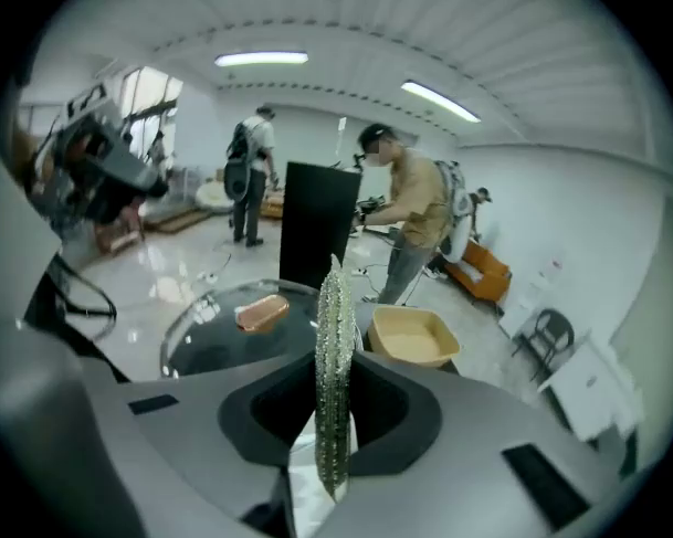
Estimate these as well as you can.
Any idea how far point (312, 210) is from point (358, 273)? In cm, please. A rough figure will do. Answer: 142 centimeters
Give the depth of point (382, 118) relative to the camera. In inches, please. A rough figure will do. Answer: 113 inches
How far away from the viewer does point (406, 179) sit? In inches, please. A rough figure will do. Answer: 32 inches
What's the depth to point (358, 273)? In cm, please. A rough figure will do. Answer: 210 centimeters
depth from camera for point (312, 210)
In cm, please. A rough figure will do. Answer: 78 centimeters
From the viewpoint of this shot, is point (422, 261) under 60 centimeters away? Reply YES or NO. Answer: NO
